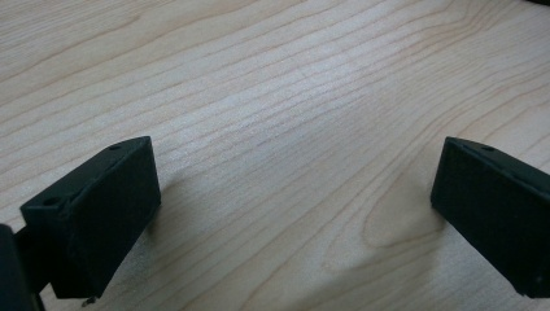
[request] Find how much deeper the point at (x=527, y=143) is than the point at (x=144, y=214) in this image. (Unit: centimetres)
[reply] 3.0
[request] Report the depth value at the point at (x=344, y=204). (Unit: centimetres)
[reply] 9.6
[request] Say which is more distant from the camera: the point at (x=526, y=20) or the point at (x=254, y=196).
[reply] point at (x=526, y=20)
[request] What's the range from the camera to the point at (x=449, y=66)? (Unit: centimetres)
[reply] 11.9
